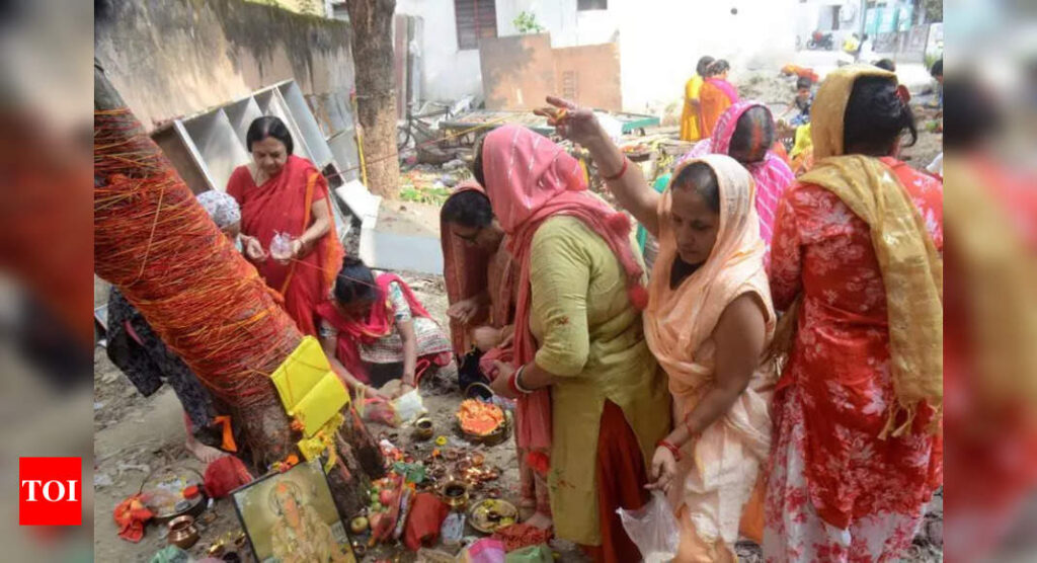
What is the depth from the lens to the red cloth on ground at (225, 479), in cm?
305.5
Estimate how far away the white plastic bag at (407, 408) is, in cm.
365.0
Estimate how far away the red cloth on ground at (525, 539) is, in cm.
260.2
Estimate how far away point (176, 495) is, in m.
2.99
